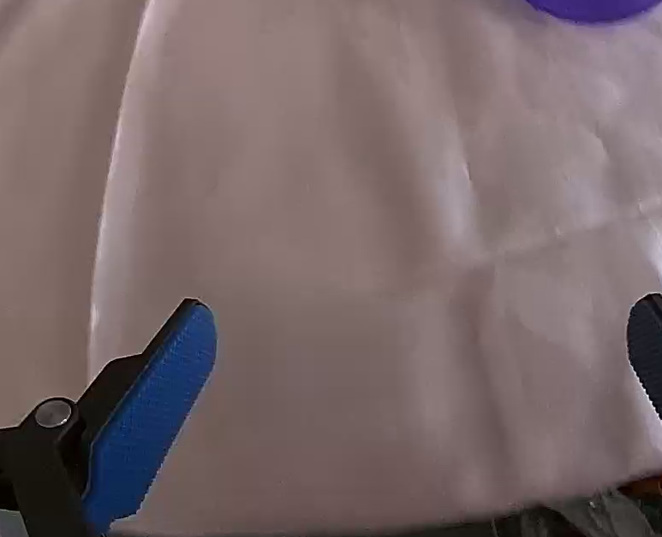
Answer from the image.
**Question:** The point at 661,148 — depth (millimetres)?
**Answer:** approximately 133 millimetres

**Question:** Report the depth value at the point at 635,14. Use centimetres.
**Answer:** approximately 13.4 centimetres

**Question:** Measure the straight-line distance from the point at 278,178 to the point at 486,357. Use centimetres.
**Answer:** approximately 7.8 centimetres

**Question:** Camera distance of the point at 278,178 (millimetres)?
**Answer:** approximately 154 millimetres

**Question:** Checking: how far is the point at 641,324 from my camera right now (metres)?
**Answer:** approximately 0.098 metres

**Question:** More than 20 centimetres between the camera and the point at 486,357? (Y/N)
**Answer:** N

